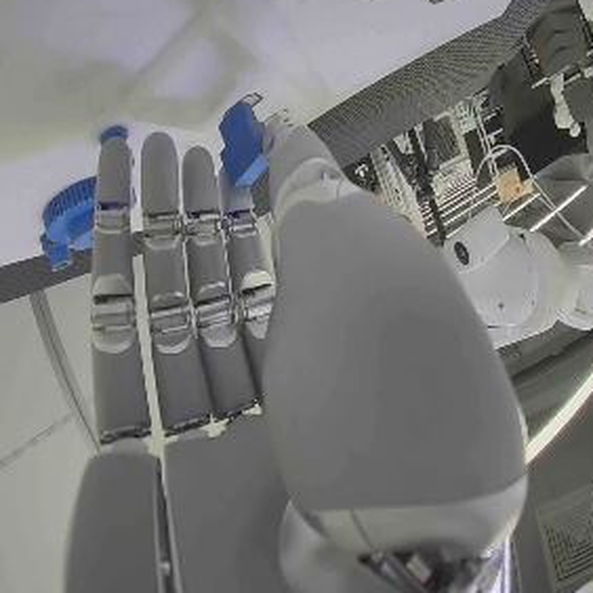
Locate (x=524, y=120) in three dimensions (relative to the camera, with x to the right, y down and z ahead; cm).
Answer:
(218.6, -125.7, 191.9)

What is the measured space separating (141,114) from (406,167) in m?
0.70

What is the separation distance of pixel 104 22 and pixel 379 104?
0.29m

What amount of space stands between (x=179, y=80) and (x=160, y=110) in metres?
0.02

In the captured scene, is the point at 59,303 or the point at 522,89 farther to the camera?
the point at 522,89

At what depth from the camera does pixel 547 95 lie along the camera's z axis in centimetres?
169.6

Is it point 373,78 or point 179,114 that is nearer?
point 179,114

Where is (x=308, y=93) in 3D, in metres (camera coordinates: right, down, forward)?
(0.007, -0.106, 0.164)

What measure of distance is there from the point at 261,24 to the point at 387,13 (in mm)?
67

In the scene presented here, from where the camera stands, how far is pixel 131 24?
64 millimetres

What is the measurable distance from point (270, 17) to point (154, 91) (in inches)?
2.16

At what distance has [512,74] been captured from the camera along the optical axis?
1750 millimetres

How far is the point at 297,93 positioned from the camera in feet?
0.52

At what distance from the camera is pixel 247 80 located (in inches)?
4.71

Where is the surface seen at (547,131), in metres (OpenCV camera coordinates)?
(2.436, -1.174, 1.852)

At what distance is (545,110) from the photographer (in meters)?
1.77

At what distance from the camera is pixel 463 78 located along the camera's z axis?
31.8 centimetres

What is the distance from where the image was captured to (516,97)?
72.59 inches

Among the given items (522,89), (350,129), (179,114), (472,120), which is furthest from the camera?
(472,120)

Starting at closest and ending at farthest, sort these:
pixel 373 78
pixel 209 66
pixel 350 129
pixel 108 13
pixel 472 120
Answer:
pixel 108 13 < pixel 209 66 < pixel 373 78 < pixel 350 129 < pixel 472 120

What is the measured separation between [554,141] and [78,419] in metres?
3.83

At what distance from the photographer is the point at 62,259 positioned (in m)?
0.16

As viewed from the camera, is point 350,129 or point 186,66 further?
point 350,129
